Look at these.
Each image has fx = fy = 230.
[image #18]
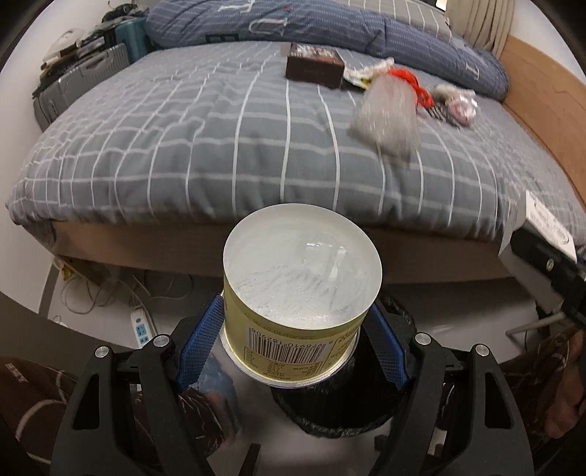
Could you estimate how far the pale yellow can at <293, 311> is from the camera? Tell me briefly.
7.1 cm, roughly.

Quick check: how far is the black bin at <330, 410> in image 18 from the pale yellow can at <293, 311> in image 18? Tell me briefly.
Straight line: 37.2 cm.

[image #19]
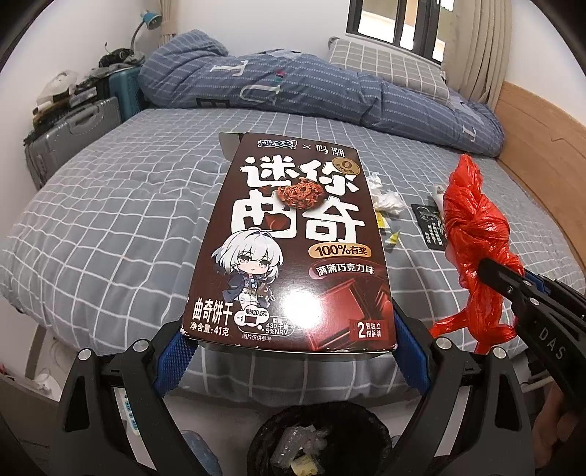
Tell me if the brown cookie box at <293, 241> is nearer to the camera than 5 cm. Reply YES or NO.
NO

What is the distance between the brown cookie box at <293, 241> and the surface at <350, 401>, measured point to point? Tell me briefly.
About 19.6 cm, straight-line.

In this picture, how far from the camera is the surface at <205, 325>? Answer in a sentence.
The depth is 7.8 cm.

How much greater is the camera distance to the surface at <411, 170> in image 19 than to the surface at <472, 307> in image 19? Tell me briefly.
39.7 cm farther.

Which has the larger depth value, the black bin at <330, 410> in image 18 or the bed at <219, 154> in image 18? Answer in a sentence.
The black bin is further.

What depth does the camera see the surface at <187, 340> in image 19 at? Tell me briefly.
Somewhere near 8.0 cm.

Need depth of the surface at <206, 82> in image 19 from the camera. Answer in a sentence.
The surface at <206, 82> in image 19 sits about 69.8 cm away.

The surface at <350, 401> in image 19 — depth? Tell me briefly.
Close to 18.5 cm.

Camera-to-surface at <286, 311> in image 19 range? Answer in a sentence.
The surface at <286, 311> in image 19 sits about 8.5 cm away.

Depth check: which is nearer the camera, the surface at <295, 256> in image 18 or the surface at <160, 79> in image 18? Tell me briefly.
The surface at <295, 256> in image 18, it seems.

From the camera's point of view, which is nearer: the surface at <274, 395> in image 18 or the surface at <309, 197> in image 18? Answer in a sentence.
It looks like the surface at <309, 197> in image 18 is nearer.

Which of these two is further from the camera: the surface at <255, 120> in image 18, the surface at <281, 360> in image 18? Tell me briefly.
Farther: the surface at <255, 120> in image 18

